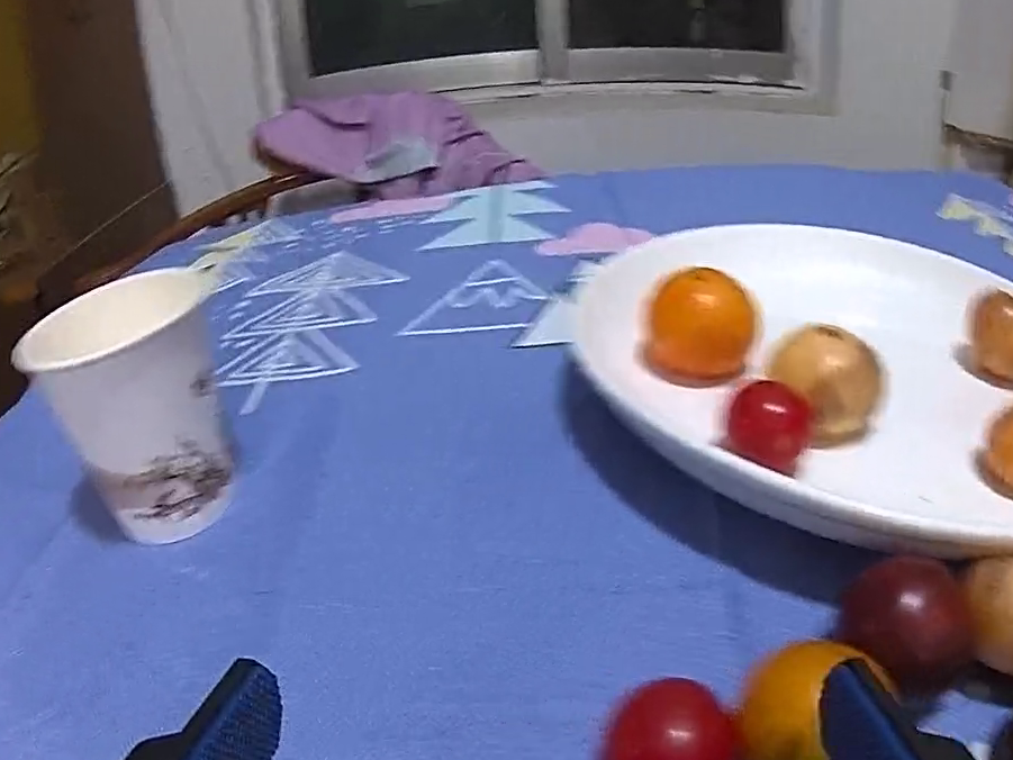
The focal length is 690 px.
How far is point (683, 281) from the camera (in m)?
0.261
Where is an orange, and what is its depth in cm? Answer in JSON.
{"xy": [699, 314], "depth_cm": 25.5}
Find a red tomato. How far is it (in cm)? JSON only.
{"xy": [674, 745], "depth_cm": 13.5}
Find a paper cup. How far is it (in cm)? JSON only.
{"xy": [124, 369], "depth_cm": 18.0}
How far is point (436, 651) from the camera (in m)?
0.186
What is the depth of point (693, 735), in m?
0.136
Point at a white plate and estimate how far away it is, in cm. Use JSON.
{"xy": [905, 486], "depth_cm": 21.8}
